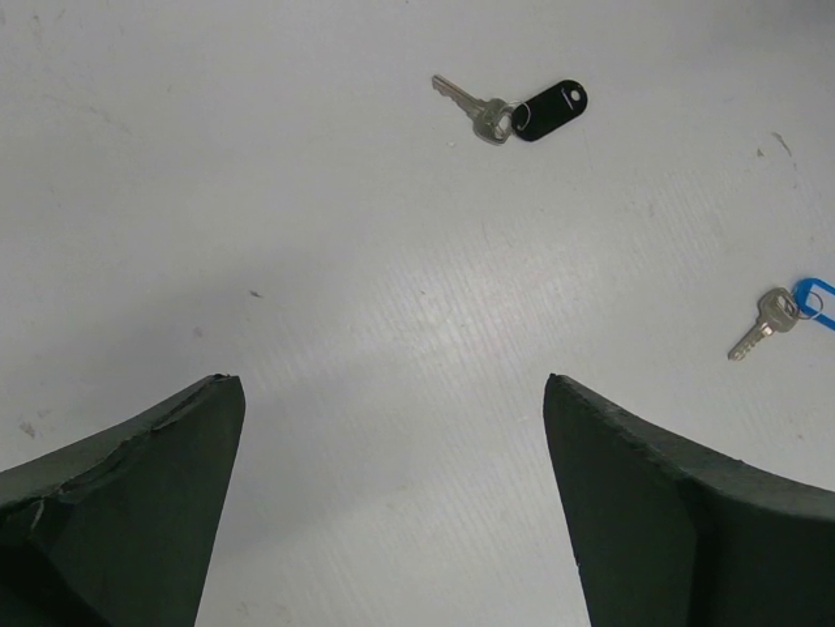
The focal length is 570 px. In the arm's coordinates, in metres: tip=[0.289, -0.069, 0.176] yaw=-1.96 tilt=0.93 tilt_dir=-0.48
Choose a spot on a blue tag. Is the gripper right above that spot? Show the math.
Blue tag: at (817, 293)
Spot straight below the gripper: (361, 368)
Error right in the picture ≈ 0.271 m
Error up in the picture ≈ 0.044 m
Picture right, in the arm's axes = (cos(yaw), sin(yaw)) = (cos(-1.96), sin(-1.96)) = (-0.379, -0.925)
Picture up, in the arm's axes = (-sin(yaw), cos(yaw)) = (0.925, -0.379)
Move = error right × picture right + error up × picture up = 0.271 × (-0.379, -0.925) + 0.044 × (0.925, -0.379) = (-0.062, -0.267) m
Goal = tip + move = (0.289, -0.069) + (-0.062, -0.267) = (0.227, -0.336) m
Length of the move = √((-0.062)² + (-0.267)²) = 0.274 m
Lined up (within 0.02 m)? 0.274 ≥ 0.02, so no
